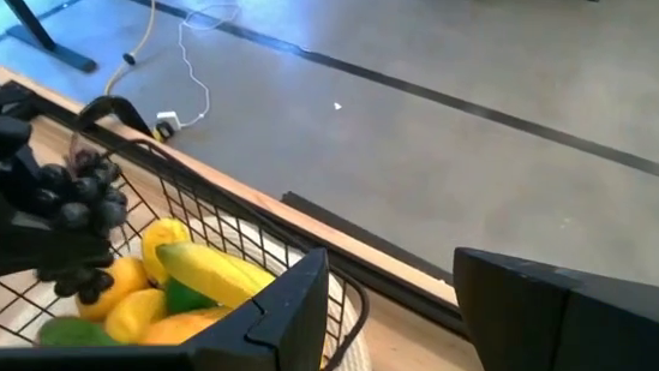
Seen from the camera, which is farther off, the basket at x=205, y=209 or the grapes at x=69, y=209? The basket.
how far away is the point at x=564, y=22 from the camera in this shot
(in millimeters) Approximately 2327 millimeters.
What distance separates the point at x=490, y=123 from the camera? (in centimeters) Approximately 181.8 centimeters.
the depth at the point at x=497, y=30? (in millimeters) Approximately 2321 millimeters.
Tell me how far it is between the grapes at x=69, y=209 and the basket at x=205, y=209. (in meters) Approximately 0.196 meters.
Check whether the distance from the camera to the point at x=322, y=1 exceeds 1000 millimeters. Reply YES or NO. YES.
